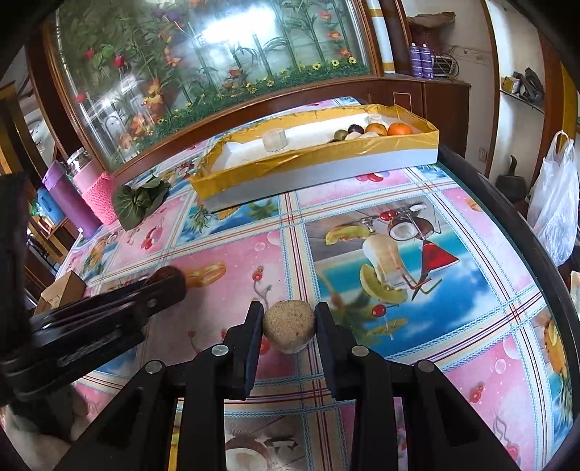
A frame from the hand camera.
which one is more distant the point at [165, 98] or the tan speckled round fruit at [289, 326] The point at [165, 98], I'd say.
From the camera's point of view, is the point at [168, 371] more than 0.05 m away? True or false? true
